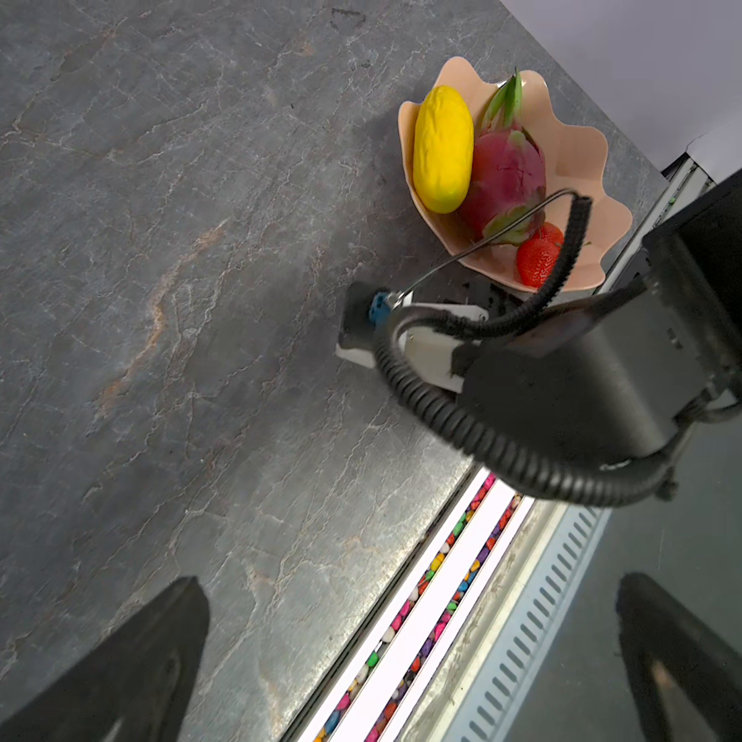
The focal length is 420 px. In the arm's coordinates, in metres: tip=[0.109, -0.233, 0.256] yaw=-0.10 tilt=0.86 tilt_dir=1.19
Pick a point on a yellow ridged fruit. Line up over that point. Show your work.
Yellow ridged fruit: pixel (441, 147)
Going straight down, the gripper lands at: (296, 554)
Gap right in the image ≈ 0.084 m
Gap up in the image ≈ 0.292 m
Image right, in the arm's axes = (cos(yaw), sin(yaw)) = (cos(-0.10), sin(-0.10)) = (0.995, -0.100)
Image up, in the arm's axes = (-sin(yaw), cos(yaw)) = (0.100, 0.995)
Move = gap right × image right + gap up × image up = 0.084 × (0.995, -0.100) + 0.292 × (0.100, 0.995) = (0.113, 0.282) m
New position = tip + move = (0.109, -0.233) + (0.113, 0.282) = (0.222, 0.049) m
Distance to move = √(0.113² + 0.282²) = 0.304 m
Lined up before moving (within 0.02 m)? 0.304 ≥ 0.02, so no
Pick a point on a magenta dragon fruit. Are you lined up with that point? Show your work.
Magenta dragon fruit: pixel (506, 174)
Going straight down, the gripper lands at: (296, 554)
Gap right in the image ≈ 0.148 m
Gap up in the image ≈ 0.289 m
Image right, in the arm's axes = (cos(yaw), sin(yaw)) = (cos(-0.10), sin(-0.10)) = (0.995, -0.100)
Image up, in the arm's axes = (-sin(yaw), cos(yaw)) = (0.100, 0.995)
Move = gap right × image right + gap up × image up = 0.148 × (0.995, -0.100) + 0.289 × (0.100, 0.995) = (0.176, 0.273) m
New position = tip + move = (0.109, -0.233) + (0.176, 0.273) = (0.285, 0.040) m
Distance to move = √(0.176² + 0.273²) = 0.325 m
Lined up (within 0.02 m)? 0.325 ≥ 0.02, so no
